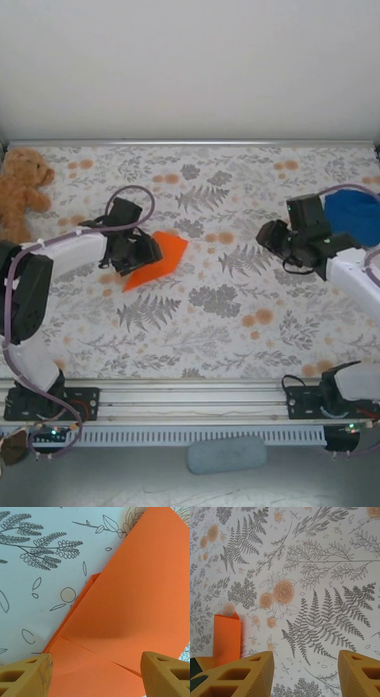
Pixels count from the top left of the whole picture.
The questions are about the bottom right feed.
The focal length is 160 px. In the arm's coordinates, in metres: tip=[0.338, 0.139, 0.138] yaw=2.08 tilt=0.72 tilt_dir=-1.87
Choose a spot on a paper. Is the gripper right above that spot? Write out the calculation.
Paper: at (227, 638)
Where the gripper would land: (356, 631)
Offset right in the picture ~ -0.244 m
Offset up in the picture ~ -0.030 m
Picture right, in the arm's axes = (cos(yaw), sin(yaw)) = (cos(2.08), sin(2.08)) = (-0.487, 0.873)
Picture up, in the arm's axes = (-sin(yaw), cos(yaw)) = (-0.873, -0.487)
Move = offset right * picture right + offset up * picture up = -0.244 * (-0.487, 0.873) + (-0.030) * (-0.873, -0.487) = (0.145, -0.198) m
New position = tip + move = (0.338, 0.139) + (0.145, -0.198) = (0.483, -0.059) m
Length of the move = sqrt(0.145**2 + (-0.198)**2) = 0.245 m
Lined up (within 0.02 m)? 0.245 >= 0.02, so no
